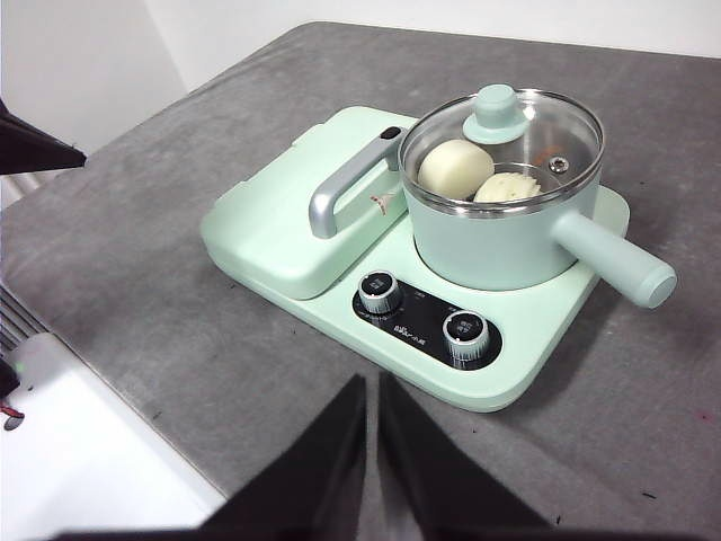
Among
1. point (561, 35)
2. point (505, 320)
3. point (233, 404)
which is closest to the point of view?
point (505, 320)

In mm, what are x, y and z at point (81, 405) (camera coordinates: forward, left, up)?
(486, 274, -130)

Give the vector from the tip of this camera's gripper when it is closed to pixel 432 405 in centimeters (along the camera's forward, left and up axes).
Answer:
(29.0, -5.0, -8.1)

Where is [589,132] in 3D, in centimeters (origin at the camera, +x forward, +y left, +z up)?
(38.8, -16.7, 10.4)

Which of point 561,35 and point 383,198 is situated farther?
point 561,35

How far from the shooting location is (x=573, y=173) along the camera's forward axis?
1.269 ft

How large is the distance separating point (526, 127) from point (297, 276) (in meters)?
0.22

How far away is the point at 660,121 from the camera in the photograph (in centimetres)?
60.8

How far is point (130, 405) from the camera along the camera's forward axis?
478 mm

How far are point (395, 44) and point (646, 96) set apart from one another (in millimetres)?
450

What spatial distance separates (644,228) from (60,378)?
0.60 metres

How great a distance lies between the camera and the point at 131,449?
442 mm

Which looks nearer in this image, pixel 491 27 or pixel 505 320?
pixel 505 320

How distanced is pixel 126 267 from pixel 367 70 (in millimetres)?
512

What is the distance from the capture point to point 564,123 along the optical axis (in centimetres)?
40.9

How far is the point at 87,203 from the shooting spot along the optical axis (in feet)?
2.46

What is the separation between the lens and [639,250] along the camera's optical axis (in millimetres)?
326

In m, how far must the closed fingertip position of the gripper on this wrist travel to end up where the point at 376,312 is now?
0.29

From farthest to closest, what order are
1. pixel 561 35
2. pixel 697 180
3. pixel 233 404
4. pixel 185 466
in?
pixel 561 35 > pixel 697 180 > pixel 233 404 > pixel 185 466

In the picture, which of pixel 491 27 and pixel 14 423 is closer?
pixel 14 423

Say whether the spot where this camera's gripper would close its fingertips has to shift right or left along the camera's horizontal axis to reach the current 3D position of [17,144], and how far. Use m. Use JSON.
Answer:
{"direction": "left", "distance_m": 0.240}

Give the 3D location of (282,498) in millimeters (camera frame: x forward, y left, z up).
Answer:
(72, 12, -33)

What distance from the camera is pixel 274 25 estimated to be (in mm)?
1179

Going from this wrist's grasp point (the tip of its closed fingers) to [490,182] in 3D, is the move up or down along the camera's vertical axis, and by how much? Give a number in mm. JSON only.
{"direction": "up", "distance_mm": 99}

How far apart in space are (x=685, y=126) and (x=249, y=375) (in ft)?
1.83

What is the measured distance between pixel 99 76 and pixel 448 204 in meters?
1.40

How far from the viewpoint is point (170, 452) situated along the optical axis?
1.416 feet
